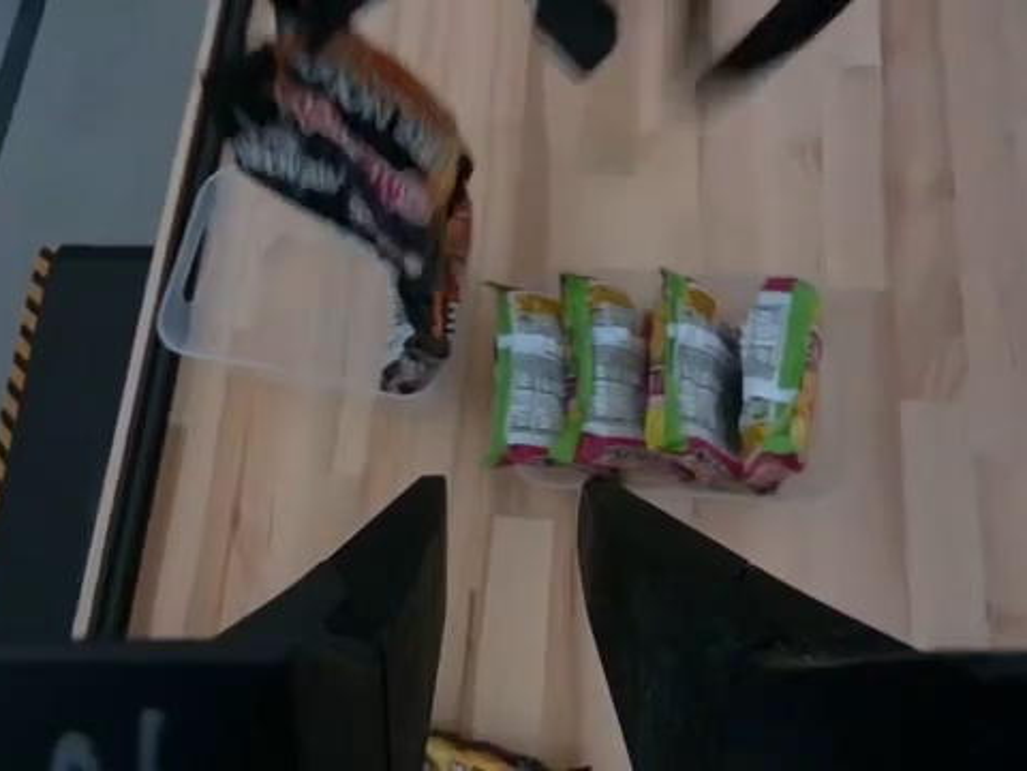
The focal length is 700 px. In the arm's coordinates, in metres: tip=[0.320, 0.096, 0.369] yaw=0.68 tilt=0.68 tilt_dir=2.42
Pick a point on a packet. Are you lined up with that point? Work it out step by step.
Packet: pixel (782, 335)
Spot straight below the gripper: (554, 596)
Error right in the picture ~ 0.130 m
Error up in the picture ~ 0.131 m
Picture right, in the arm's axes = (cos(yaw), sin(yaw)) = (cos(0.68), sin(0.68)) = (0.778, 0.629)
Picture up, in the arm's axes = (-sin(yaw), cos(yaw)) = (-0.629, 0.778)
Move = error right * picture right + error up * picture up = 0.130 * (0.778, 0.629) + 0.131 * (-0.629, 0.778) = (0.019, 0.184) m
Target = tip + move = (0.320, 0.096) + (0.019, 0.184) = (0.339, 0.280) m
Length of the move = sqrt(0.019**2 + 0.184**2) = 0.185 m
Lined up (within 0.02 m)? 0.185 >= 0.02, so no
